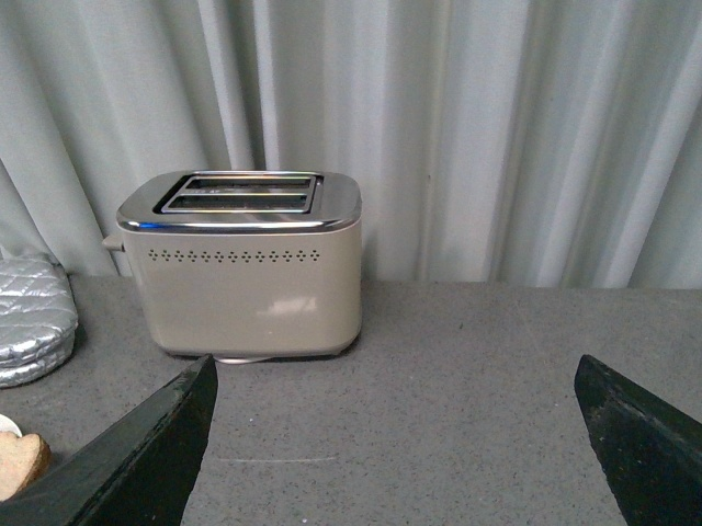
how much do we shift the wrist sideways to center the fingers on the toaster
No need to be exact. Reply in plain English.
4 inches to the left or so.
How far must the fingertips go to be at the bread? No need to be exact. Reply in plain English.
Something like 16 inches.
